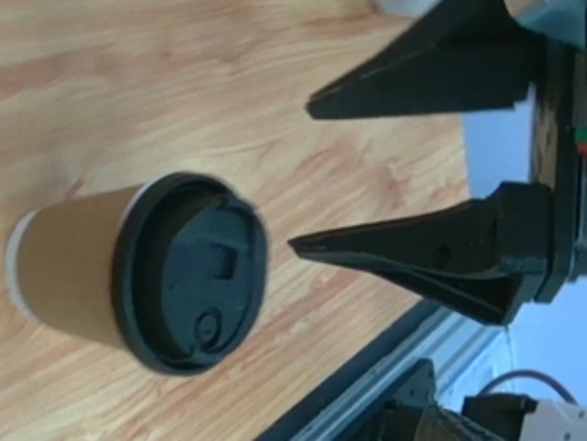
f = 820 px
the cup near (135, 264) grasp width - 3.1 in.
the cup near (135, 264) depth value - 13.1 in.
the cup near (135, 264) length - 4.7 in.
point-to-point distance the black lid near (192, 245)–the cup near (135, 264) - 1.0 in.
